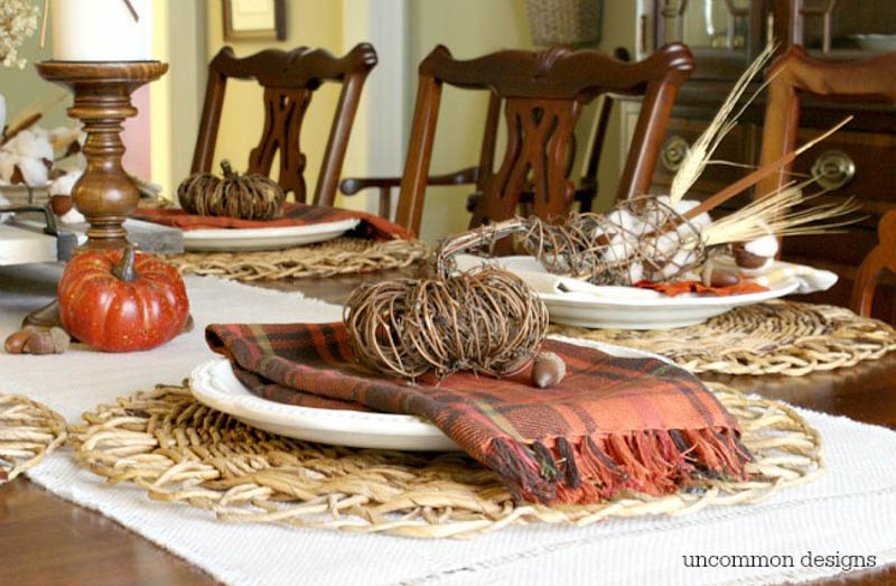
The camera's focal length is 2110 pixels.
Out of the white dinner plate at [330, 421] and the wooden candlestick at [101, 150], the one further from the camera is the wooden candlestick.
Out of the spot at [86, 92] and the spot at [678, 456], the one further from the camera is the spot at [86, 92].
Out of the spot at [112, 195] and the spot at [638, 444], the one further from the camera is the spot at [112, 195].
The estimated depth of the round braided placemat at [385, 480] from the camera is 1066 mm.
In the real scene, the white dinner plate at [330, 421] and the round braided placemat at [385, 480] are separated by 41 mm, point to point.
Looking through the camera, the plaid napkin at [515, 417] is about 1049 mm away.
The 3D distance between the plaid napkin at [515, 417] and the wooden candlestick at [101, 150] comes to 628 mm.
